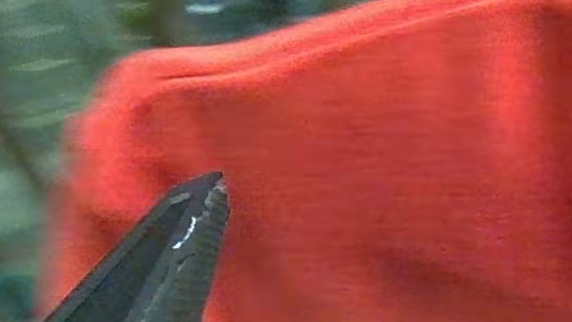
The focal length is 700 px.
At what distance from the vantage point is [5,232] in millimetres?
678

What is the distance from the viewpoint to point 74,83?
0.60m

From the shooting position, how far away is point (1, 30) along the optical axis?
55.3 centimetres

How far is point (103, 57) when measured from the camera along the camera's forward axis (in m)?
0.59

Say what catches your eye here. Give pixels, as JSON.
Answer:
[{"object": "red cloth", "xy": [472, 259]}]

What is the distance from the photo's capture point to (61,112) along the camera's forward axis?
0.61 m

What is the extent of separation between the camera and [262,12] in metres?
0.60

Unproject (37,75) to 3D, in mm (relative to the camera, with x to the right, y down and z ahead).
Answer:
(-188, -64, 587)

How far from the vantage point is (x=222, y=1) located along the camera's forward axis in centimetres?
58.9

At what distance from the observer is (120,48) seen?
595 mm
